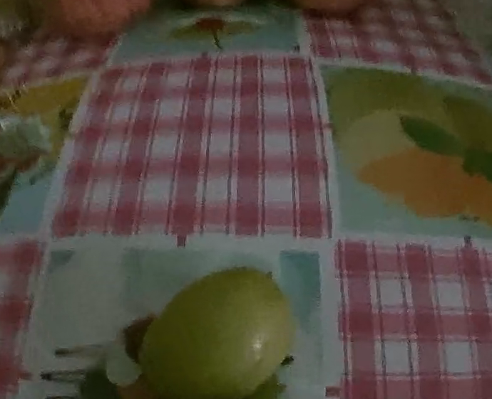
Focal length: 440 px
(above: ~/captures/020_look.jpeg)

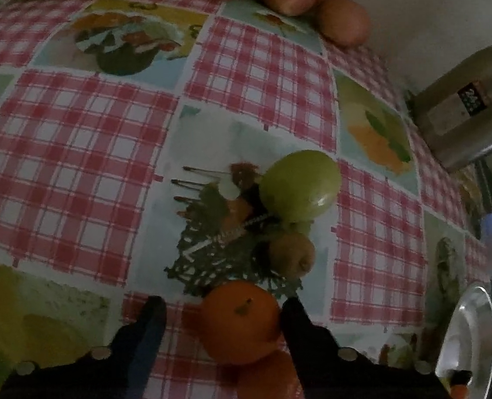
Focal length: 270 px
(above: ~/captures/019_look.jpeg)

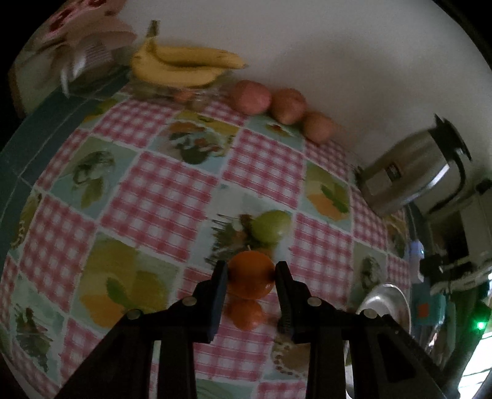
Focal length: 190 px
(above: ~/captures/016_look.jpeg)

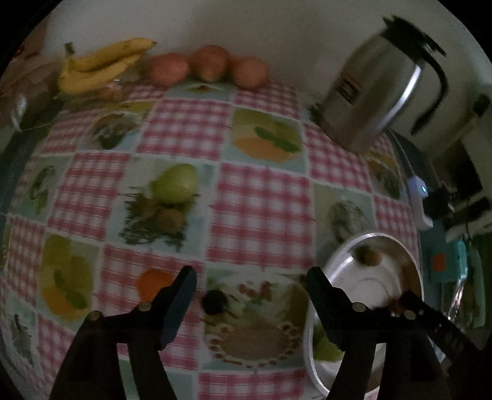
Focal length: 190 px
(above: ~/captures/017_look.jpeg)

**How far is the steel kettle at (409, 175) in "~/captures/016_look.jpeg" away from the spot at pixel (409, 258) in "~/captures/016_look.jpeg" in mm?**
About 240 mm, straight-line.

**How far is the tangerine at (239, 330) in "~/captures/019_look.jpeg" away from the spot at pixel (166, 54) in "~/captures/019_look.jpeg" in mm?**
roughly 188 mm

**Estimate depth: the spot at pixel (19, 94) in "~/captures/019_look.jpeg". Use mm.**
About 122 mm.

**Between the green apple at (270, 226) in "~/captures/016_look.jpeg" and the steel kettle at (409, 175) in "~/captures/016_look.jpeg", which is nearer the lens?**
The green apple sits closer.

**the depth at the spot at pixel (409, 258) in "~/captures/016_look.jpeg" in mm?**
I'd estimate 355 mm.

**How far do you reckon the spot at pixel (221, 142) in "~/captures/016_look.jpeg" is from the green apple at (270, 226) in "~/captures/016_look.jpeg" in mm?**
About 159 mm.

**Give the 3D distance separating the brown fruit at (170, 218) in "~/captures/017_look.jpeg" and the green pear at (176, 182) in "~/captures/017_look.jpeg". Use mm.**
The distance is about 36 mm.

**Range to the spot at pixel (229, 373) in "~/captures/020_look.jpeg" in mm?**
Looks like 118 mm.

